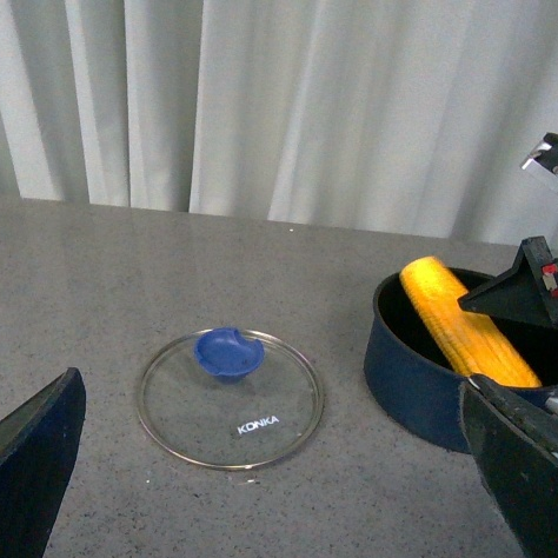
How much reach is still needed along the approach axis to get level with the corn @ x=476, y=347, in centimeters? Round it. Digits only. 21
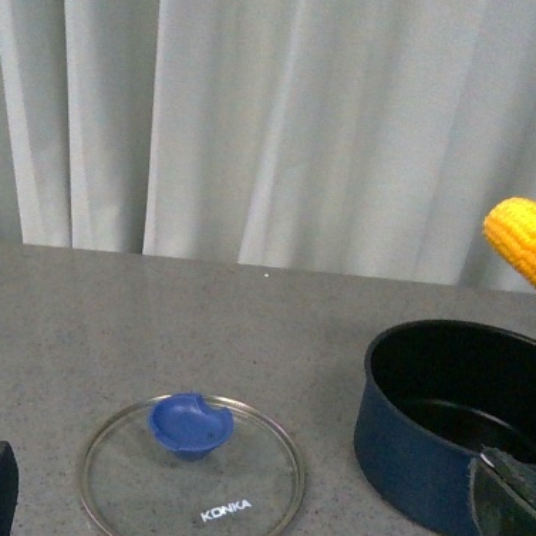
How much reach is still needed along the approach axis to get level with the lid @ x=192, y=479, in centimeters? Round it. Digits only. 24
